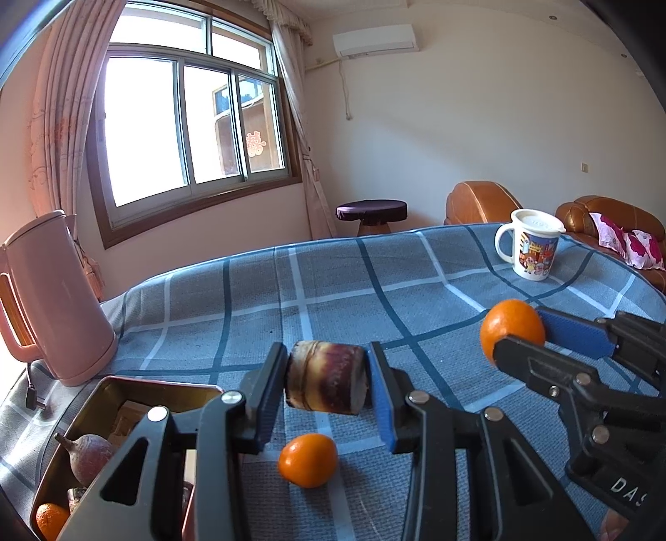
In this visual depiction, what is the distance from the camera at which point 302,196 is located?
7.553 feet

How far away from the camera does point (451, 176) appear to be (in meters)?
2.04

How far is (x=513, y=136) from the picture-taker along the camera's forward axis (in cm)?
159.2

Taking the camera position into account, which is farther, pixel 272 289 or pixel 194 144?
pixel 194 144

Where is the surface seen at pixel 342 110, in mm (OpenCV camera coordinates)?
(165, -1709, 2079)

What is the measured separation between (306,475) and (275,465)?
0.04 meters

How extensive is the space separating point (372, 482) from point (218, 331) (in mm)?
258

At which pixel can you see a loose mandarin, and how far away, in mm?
(307, 460), 121 mm

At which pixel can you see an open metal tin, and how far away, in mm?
[125, 385], 170 mm

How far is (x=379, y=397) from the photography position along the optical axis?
8.6 centimetres

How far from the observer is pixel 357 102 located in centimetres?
199.4

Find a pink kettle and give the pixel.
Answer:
[50, 300]

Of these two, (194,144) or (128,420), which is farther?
(194,144)

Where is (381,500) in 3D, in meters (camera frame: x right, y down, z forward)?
(0.034, 0.133, 0.112)

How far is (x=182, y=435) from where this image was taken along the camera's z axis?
6.1 cm

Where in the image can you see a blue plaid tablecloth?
[416, 283]

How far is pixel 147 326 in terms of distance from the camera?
0.32m

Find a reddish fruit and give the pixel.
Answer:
(90, 456)

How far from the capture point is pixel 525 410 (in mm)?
139

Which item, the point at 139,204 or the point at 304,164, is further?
the point at 304,164

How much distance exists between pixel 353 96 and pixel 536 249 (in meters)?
2.45

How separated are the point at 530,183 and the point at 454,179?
2.748 feet
